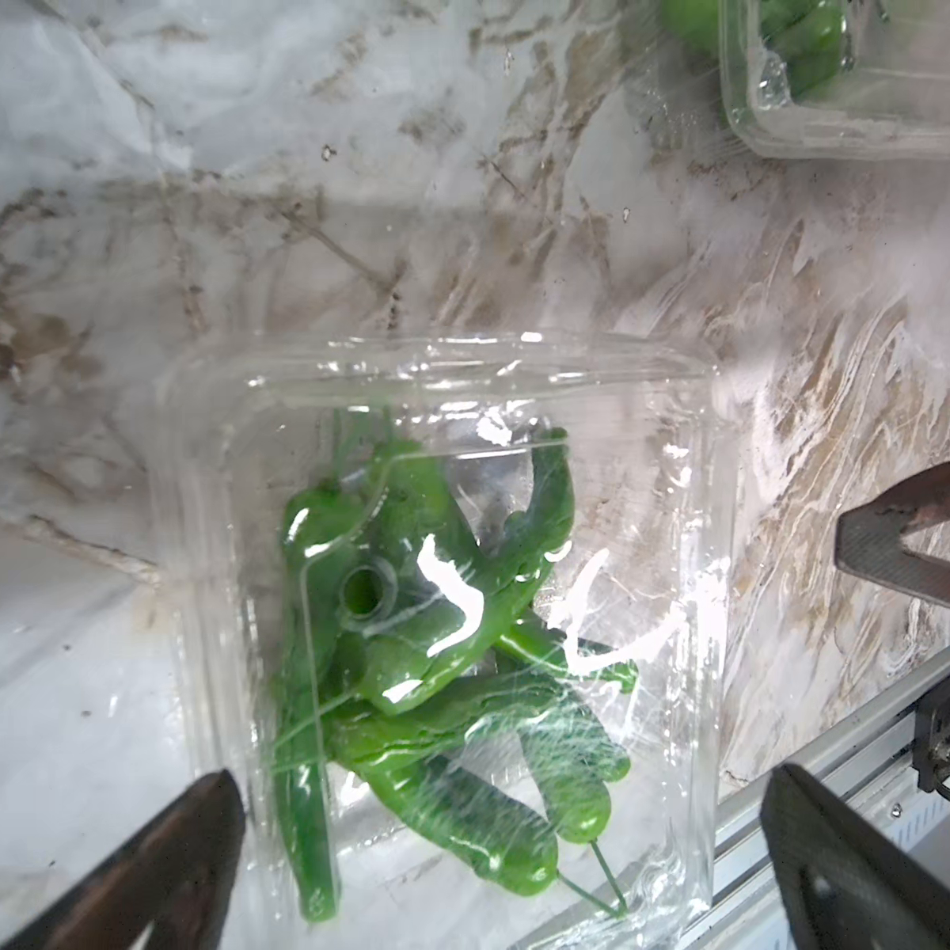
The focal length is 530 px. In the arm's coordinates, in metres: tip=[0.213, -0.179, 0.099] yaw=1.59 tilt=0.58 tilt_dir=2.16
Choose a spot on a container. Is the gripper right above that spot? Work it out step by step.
Container: at (828, 54)
Spot straight below the gripper: (426, 684)
Offset right in the picture ~ 0.132 m
Offset up in the picture ~ 0.160 m
Picture right, in the arm's axes = (cos(yaw), sin(yaw)) = (cos(1.59), sin(1.59)) = (-0.019, 1.000)
Picture up, in the arm's axes = (-sin(yaw), cos(yaw)) = (-1.000, -0.019)
Move = offset right * picture right + offset up * picture up = 0.132 * (-0.019, 1.000) + 0.160 * (-1.000, -0.019) = (-0.163, 0.129) m
New position = tip + move = (0.213, -0.179) + (-0.163, 0.129) = (0.050, -0.050) m
Distance to move = sqrt((-0.163)**2 + 0.129**2) = 0.208 m
Lined up (within 0.02 m)? 0.208 >= 0.02, so no
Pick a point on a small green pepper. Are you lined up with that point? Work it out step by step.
Small green pepper: at (454, 809)
Spot straight below the gripper: (426, 684)
Offset right in the picture ~ 0.008 m
Offset up in the picture ~ -0.037 m
Picture right, in the arm's axes = (cos(yaw), sin(yaw)) = (cos(1.59), sin(1.59)) = (-0.019, 1.000)
Picture up, in the arm's axes = (-sin(yaw), cos(yaw)) = (-1.000, -0.019)
Move = offset right * picture right + offset up * picture up = 0.008 * (-0.019, 1.000) + (-0.037) * (-1.000, -0.019) = (0.037, 0.009) m
New position = tip + move = (0.213, -0.179) + (0.037, 0.009) = (0.250, -0.170) m
Distance to move = sqrt(0.037**2 + 0.009**2) = 0.038 m
Lined up (within 0.02 m)? 0.038 >= 0.02, so no
